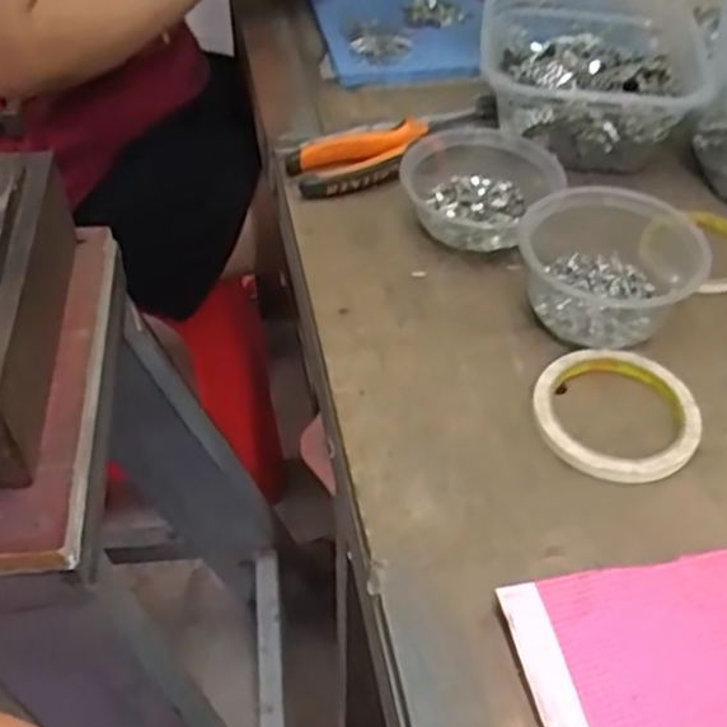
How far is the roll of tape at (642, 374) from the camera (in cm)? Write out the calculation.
Edges: (534, 417), (701, 417)
Physical size across the line of sight ≈ 10.1 cm
Apparent size = 701 − 534 = 167 px
Focal length ≈ 850 px
Distance from the camera = focal length × physical size / apparent size = 850 × 10.1 / 167 = 51.4 cm
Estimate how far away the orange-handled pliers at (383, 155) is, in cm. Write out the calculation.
Edges: (287, 175), (496, 120)
Physical size across the line of sight ≈ 17.3 cm
Apparent size = √((496 − 287)² + (175 − 120)²) = 216 px
Distance from the camera = focal length × physical size / apparent size = 850 × 17.3 / 216 = 68.1 cm
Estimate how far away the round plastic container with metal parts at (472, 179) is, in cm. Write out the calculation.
Edges: (400, 182), (566, 182)
Physical size across the line of sight ≈ 12.4 cm
Apparent size = 566 − 400 = 166 px
Distance from the camera = focal length × physical size / apparent size = 850 × 12.4 / 166 = 63.5 cm
